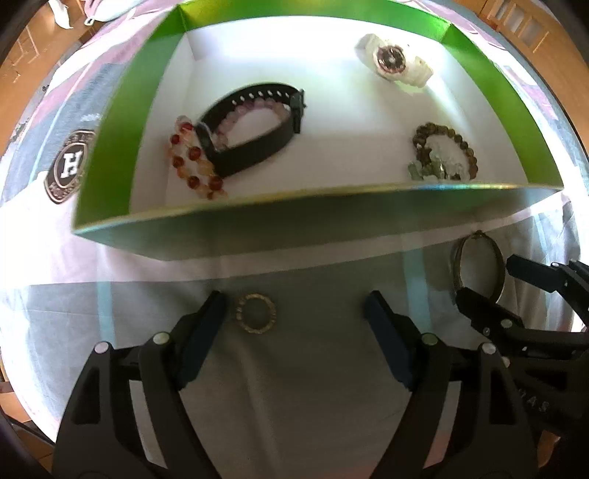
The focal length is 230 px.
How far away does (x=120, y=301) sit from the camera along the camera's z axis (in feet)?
0.382

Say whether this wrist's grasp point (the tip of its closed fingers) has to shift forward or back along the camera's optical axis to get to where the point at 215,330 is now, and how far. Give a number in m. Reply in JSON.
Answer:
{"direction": "back", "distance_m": 0.035}

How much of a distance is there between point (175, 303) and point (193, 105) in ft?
0.506

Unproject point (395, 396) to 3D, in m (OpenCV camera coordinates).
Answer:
(0.064, 0.102, 0.106)

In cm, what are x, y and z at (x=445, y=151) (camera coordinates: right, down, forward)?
(12.2, -6.7, 14.5)

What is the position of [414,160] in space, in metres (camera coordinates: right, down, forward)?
(0.087, -0.054, 0.143)

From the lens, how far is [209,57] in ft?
0.556

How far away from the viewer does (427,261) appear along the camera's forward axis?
12.8 centimetres

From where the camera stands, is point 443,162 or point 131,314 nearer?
point 131,314

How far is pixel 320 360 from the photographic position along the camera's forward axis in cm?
11.3

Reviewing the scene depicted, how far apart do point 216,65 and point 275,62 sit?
2.33 inches

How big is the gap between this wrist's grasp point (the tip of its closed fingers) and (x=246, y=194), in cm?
6.6

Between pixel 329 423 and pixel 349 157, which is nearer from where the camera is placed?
pixel 329 423

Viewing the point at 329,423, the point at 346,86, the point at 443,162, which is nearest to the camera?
the point at 329,423

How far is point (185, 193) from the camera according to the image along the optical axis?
0.432 feet

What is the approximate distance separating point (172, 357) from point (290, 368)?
2.78 inches

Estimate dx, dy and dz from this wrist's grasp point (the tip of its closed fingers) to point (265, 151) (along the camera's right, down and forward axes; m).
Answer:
(-0.017, -0.085, 0.001)

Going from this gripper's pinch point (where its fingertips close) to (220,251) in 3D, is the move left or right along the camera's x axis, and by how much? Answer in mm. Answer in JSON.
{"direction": "left", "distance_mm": 39}

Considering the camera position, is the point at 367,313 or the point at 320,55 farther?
the point at 320,55

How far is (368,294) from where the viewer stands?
0.396 feet

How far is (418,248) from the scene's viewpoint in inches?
5.11

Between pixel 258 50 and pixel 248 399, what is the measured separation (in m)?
0.293

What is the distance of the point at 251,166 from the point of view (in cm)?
13.6

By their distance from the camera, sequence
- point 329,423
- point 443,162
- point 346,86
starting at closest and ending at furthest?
point 329,423 < point 443,162 < point 346,86

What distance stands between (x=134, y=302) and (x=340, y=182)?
156mm

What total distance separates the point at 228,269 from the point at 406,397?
0.141m

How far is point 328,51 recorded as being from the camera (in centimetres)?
17.7
